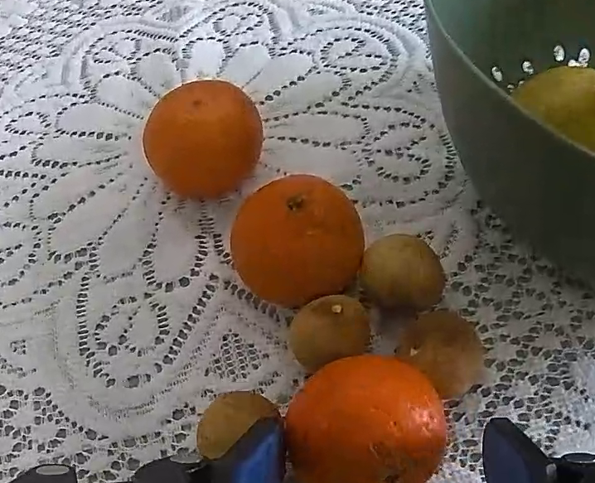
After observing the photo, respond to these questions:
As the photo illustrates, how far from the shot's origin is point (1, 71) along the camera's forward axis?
0.32 meters

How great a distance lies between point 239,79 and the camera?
294 mm

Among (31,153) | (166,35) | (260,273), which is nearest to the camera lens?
(260,273)

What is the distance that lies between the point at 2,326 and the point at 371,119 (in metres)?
0.18

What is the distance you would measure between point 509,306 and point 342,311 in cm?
6.5

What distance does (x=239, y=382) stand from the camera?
19.8cm

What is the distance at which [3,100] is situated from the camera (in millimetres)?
304

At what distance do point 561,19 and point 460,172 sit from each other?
103 millimetres

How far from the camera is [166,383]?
0.656 feet

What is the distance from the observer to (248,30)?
1.064 feet

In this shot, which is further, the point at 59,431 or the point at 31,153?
the point at 31,153

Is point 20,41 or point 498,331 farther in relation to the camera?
point 20,41

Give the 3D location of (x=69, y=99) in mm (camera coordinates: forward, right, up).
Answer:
(298, -118, 73)

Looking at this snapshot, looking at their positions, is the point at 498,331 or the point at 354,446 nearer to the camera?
the point at 354,446

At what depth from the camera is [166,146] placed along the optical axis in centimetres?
22.6

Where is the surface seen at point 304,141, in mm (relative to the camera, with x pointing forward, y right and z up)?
(266, 3, 43)

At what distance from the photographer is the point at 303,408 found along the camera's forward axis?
14.4 cm

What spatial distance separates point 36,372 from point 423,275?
140 millimetres

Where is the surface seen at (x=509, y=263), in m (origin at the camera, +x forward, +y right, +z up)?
(0.220, 0.078, -0.008)

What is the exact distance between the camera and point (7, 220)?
0.25 m

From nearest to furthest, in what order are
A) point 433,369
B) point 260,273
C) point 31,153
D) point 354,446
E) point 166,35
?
point 354,446 < point 433,369 < point 260,273 < point 31,153 < point 166,35

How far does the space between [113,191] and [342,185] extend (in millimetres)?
96

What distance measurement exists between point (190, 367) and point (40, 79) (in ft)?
0.66
